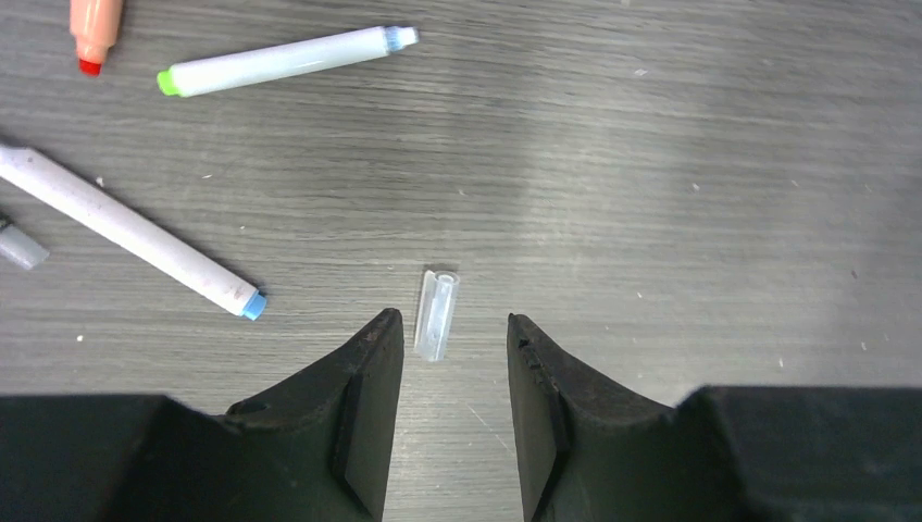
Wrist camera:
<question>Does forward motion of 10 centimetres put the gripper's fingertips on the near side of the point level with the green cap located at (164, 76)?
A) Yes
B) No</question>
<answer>B</answer>
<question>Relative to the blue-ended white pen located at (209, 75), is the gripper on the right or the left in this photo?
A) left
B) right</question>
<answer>B</answer>
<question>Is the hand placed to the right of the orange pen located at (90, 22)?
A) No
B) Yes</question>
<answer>B</answer>
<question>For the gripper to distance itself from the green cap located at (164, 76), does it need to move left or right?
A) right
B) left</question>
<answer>A</answer>
